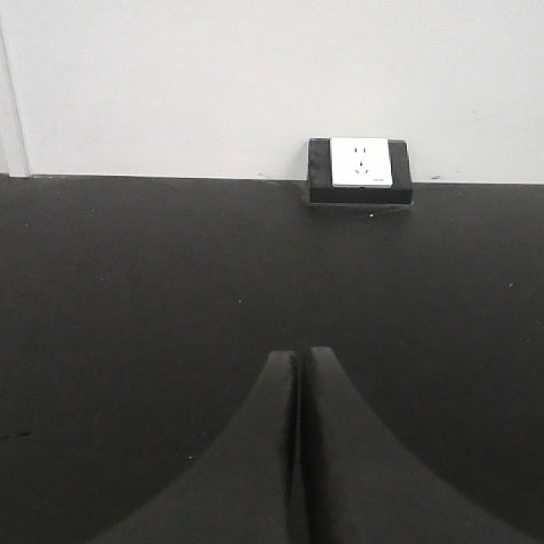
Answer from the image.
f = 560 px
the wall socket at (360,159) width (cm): 8.5
